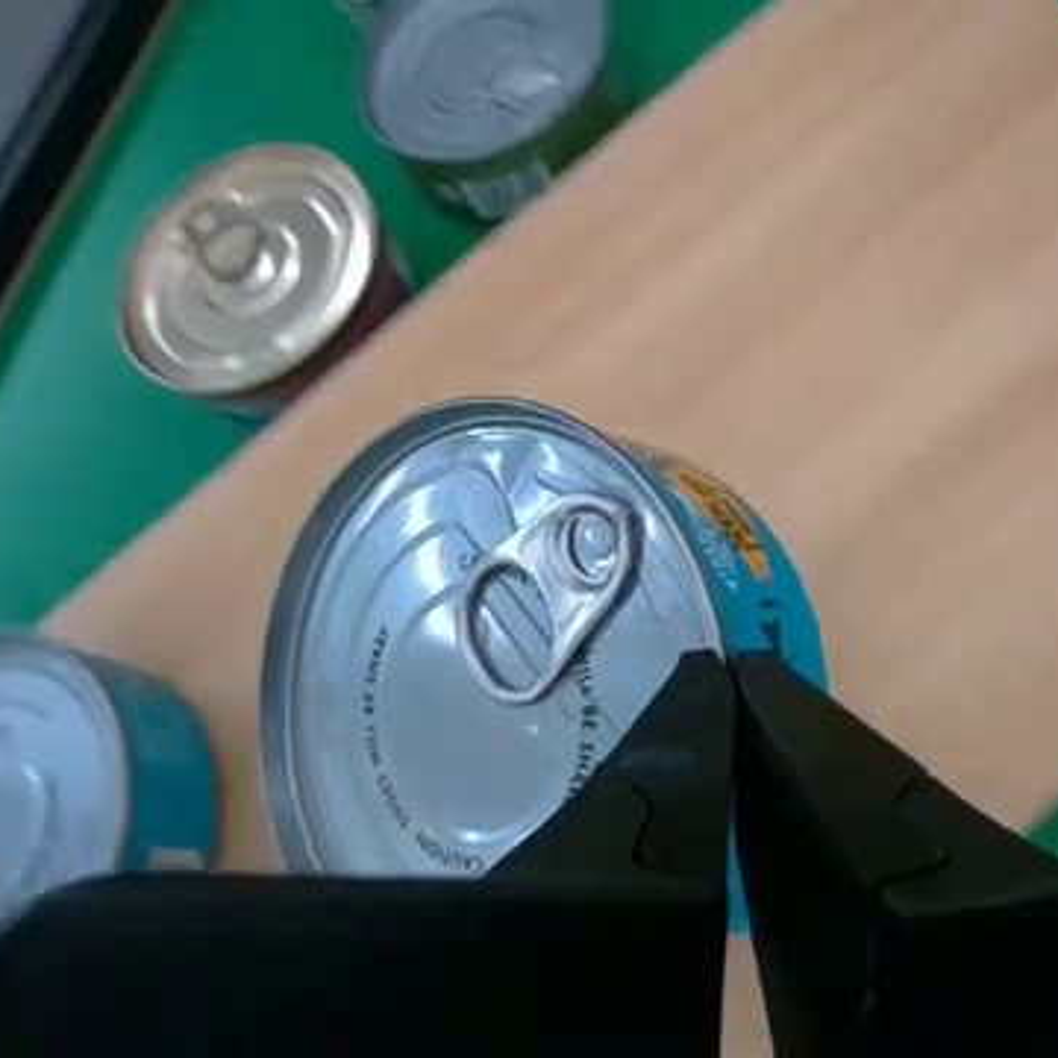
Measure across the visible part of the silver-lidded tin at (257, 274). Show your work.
Real span: about 8.4 cm
Edge pixels: (144, 370), (362, 187)
Apparent span = sqrt((362 - 144)^2 + (370 - 187)^2) = 285 px
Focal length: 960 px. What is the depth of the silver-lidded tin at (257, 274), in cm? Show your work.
Depth = focal length * real span / apparent span = 960 * 8.4 / 285 = 28.3 cm
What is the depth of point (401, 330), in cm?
25.4
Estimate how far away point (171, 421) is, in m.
0.324
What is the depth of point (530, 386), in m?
0.240
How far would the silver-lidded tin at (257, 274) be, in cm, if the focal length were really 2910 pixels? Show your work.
Depth = focal length * real span / apparent span = 2910 * 8.4 / 285 = 85.8 cm
